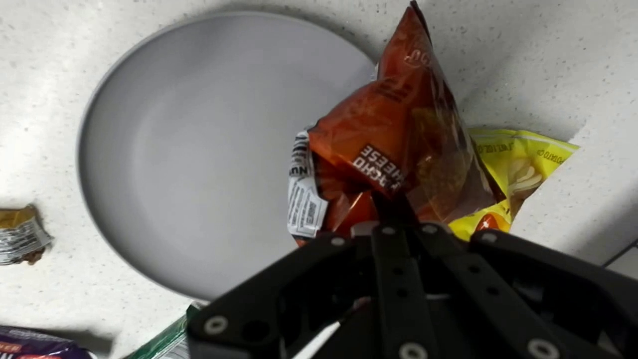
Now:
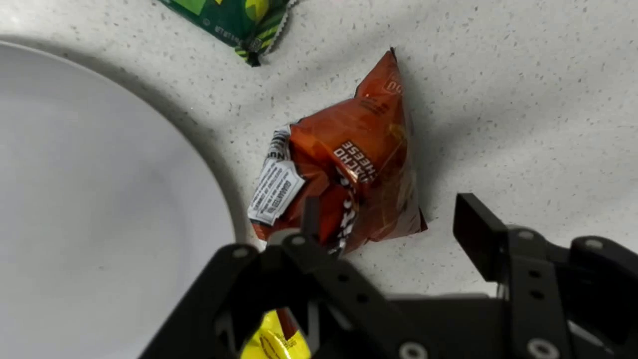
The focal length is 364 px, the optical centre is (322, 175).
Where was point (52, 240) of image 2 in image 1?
[271, 170]
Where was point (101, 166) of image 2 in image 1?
[291, 98]
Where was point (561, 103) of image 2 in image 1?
out of view
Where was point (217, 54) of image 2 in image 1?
out of view
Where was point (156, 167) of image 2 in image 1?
[333, 84]
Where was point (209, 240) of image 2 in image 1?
hidden
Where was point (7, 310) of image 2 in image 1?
[254, 233]
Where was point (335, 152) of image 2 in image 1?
moved
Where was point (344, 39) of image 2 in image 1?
out of view
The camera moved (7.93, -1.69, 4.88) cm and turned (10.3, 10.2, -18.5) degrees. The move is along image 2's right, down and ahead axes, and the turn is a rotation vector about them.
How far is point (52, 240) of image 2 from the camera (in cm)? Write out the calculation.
Match in image 1: (271, 170)
Lens distortion: small
With the camera's turn undone = (271, 170) rotated by (-10.3, -10.2, 18.5) degrees = (196, 208)
Disparity in x = 196 - 52 = 144 px
Pixels from centre = 196 - 322 = -126 px
Depth = (focal length · move right - pixels from centre · move ahead) / disparity = (364 · 7.93 - (-126) · 4.88) / 144 = (2886.52 - (-614.88)) / 144 = 3501.4 / 144 = 24.3 cm
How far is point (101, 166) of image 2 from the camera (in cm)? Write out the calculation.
Match in image 1: (291, 98)
Lens distortion: small
With the camera's turn undone = (291, 98) rotated by (-10.3, -10.2, 18.5) degrees = (243, 146)
Disparity in x = 243 - 101 = 142 px
Pixels from centre = 243 - 322 = -79 px
Depth = (focal length · move right - pixels from centre · move ahead) / disparity = (364 · 7.93 - (-79) · 4.88) / 142 = (2886.52 - (-385.52)) / 142 = 3272.04 / 142 = 23.0 cm
